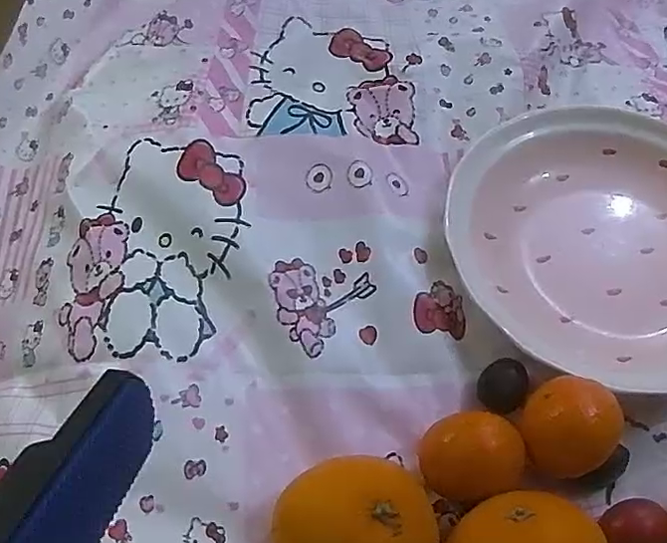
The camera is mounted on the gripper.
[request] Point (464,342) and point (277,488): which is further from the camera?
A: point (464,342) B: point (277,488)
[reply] A
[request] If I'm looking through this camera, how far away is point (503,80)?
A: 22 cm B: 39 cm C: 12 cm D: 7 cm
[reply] B
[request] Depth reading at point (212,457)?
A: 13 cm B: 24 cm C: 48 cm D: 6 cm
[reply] B
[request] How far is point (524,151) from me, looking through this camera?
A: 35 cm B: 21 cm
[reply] A
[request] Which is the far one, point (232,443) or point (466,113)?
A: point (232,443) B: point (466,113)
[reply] B
